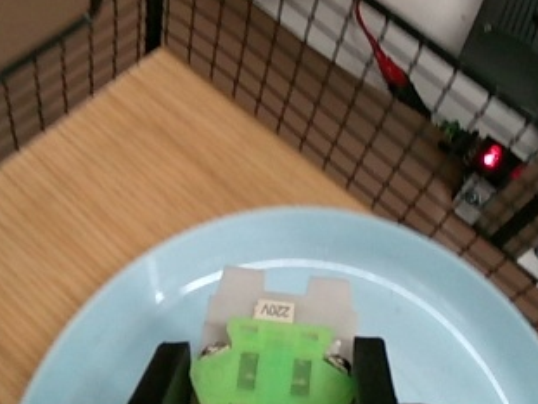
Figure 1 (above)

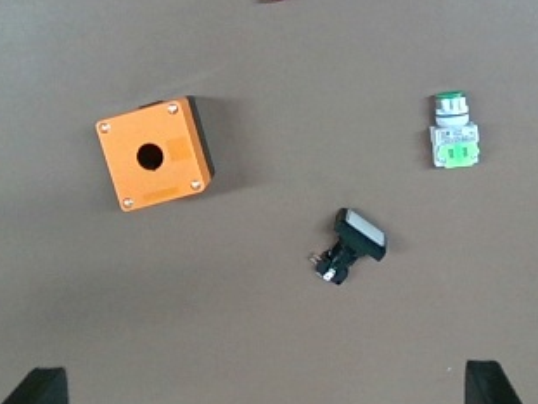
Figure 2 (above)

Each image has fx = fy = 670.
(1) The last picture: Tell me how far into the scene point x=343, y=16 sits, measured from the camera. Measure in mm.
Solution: 568
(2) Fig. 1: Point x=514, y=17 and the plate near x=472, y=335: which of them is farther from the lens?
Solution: point x=514, y=17
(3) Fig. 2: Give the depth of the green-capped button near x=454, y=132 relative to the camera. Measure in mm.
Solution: 562
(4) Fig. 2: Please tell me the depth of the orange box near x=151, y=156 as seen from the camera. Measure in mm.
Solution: 548
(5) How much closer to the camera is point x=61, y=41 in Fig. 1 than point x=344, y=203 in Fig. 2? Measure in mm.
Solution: 363
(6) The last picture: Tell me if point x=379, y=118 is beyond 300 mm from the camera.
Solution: yes
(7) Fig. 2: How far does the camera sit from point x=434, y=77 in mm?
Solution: 575
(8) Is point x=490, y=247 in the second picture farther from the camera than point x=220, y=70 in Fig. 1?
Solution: yes
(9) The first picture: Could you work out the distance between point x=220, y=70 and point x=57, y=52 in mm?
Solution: 114
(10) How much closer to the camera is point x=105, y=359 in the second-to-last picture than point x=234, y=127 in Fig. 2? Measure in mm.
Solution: 374
